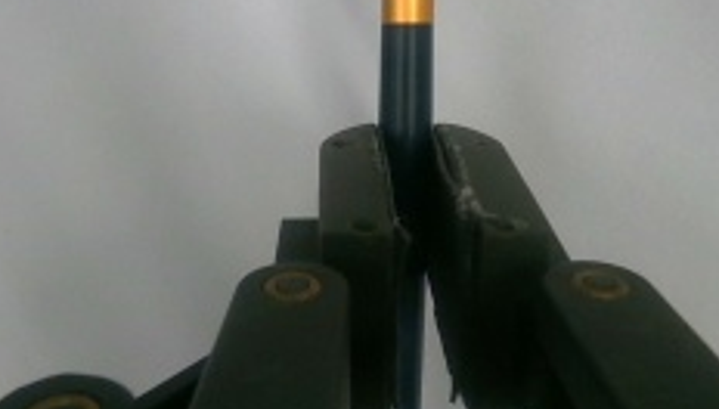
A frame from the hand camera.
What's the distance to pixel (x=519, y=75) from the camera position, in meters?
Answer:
That's 0.135 meters.
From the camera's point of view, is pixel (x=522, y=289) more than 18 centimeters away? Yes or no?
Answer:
No.
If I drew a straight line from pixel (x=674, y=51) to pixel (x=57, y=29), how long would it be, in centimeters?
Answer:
My estimate is 12.5 centimeters.
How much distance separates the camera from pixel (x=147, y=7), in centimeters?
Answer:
It's about 13.7 centimeters away.
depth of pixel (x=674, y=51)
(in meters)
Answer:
0.133 meters or so.
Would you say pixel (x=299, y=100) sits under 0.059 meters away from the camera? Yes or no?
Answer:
No.
